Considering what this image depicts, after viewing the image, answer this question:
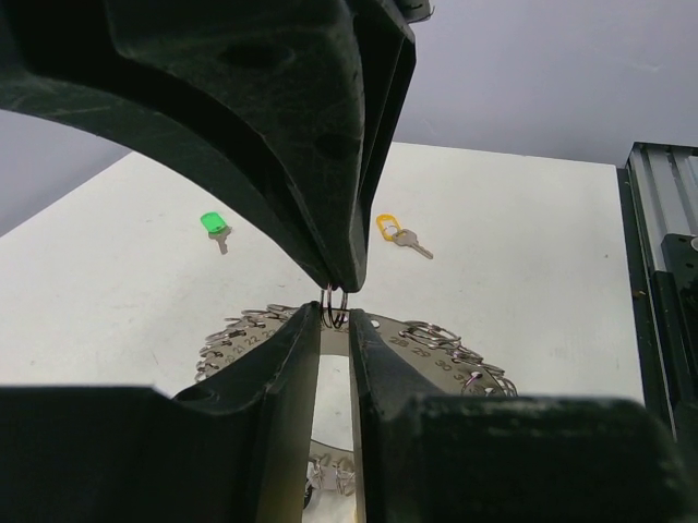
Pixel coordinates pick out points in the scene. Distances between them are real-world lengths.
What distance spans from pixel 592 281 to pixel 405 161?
0.291 metres

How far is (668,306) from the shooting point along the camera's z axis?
14.39 inches

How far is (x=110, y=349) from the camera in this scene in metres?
0.382

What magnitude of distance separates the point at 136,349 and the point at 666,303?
0.468 m

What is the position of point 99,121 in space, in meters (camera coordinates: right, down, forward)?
(-0.038, -0.022, 0.065)

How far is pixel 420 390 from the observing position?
78mm

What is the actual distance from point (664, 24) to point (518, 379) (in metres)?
0.455

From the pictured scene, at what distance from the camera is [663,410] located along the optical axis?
0.997 ft

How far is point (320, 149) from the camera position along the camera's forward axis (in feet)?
0.260

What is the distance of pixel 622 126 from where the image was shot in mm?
563

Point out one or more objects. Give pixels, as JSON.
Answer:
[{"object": "tiny silver split ring", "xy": [335, 306]}, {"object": "wavy silver wire keyring", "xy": [436, 337]}]

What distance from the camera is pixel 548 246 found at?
1.442 feet

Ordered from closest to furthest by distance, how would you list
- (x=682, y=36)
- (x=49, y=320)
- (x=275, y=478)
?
(x=275, y=478) < (x=49, y=320) < (x=682, y=36)

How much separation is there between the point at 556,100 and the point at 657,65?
0.111 metres

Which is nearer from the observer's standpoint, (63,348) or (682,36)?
(63,348)

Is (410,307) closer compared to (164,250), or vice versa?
(410,307)

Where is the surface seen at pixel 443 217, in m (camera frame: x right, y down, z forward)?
(0.110, -0.056, 0.490)

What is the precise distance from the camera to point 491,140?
636 mm
